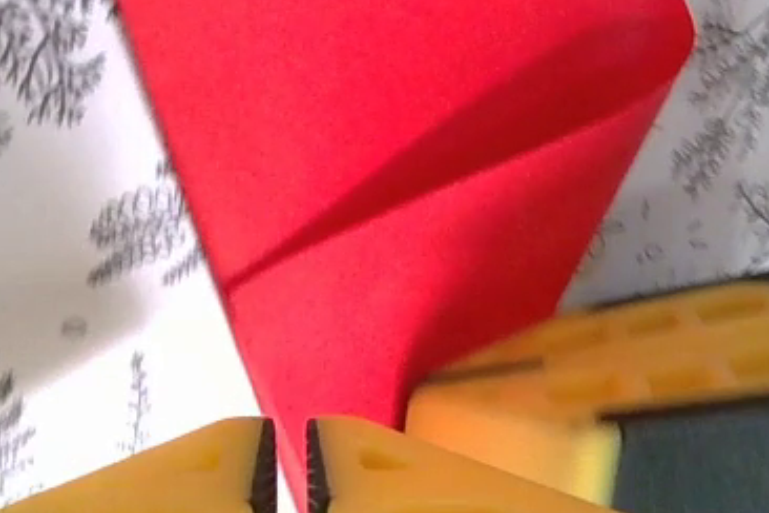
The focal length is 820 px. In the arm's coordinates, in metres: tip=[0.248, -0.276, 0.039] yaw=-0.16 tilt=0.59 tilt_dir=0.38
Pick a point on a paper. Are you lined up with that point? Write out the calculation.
Paper: at (375, 5)
Spot straight below the gripper: (197, 370)
Error right in the picture ≈ 0.028 m
Error up in the picture ≈ 0.051 m
Picture right, in the arm's axes = (cos(yaw), sin(yaw)) = (cos(-0.16), sin(-0.16)) = (0.987, -0.159)
Picture up, in the arm's axes = (-sin(yaw), cos(yaw)) = (0.159, 0.987)
Move = error right · picture right + error up · picture up = 0.028 · (0.987, -0.159) + 0.051 · (0.159, 0.987) = (0.036, 0.046) m
Goal = tip + move = (0.248, -0.276) + (0.036, 0.046) = (0.284, -0.230) m
Length of the move = √(0.036² + 0.046²) = 0.058 m
Lined up (within 0.02 m)? 0.058 ≥ 0.02, so no
